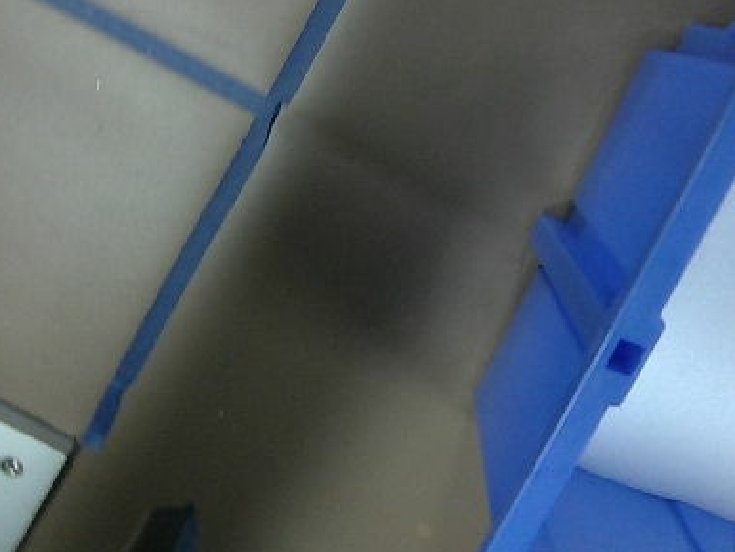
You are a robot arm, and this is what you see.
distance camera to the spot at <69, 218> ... 388 mm
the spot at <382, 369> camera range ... 405 mm
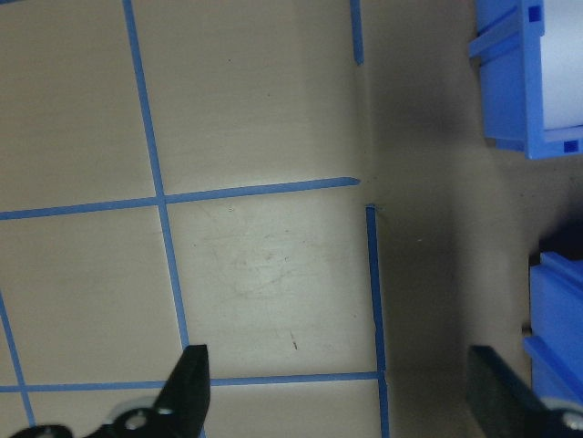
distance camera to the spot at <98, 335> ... 531 mm
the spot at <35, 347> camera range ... 545 mm
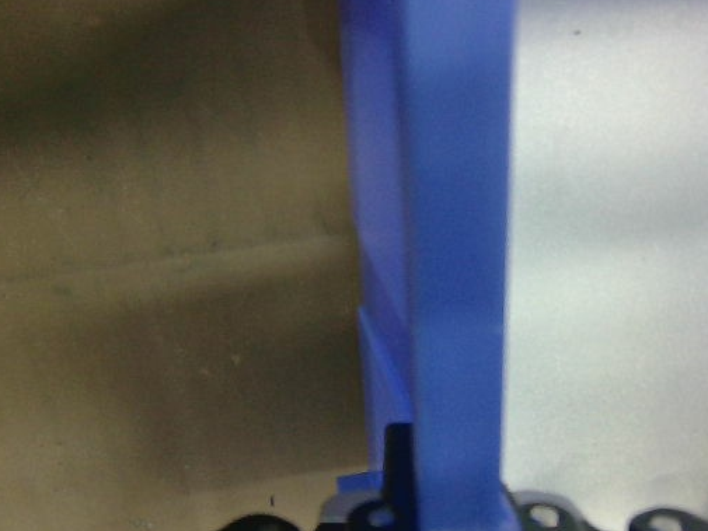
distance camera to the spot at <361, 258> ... 255 mm
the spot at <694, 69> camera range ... 241 mm
